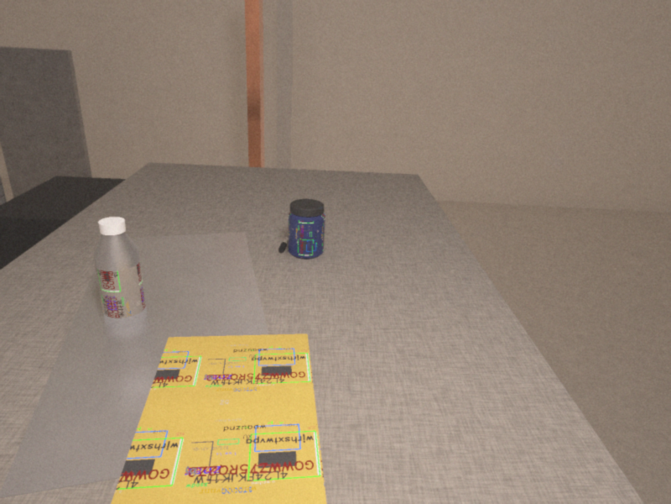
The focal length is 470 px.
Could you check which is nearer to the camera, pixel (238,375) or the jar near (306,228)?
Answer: That's pixel (238,375).
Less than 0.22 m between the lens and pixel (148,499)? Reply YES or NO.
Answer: NO.
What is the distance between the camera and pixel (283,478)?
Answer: Around 0.40 m.
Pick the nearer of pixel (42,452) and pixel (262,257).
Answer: Closer: pixel (42,452)
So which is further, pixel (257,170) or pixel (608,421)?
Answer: Pixel (608,421), by depth.
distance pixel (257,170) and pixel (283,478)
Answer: 1.09 m or so.
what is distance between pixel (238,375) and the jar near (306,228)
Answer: Approximately 0.35 m.
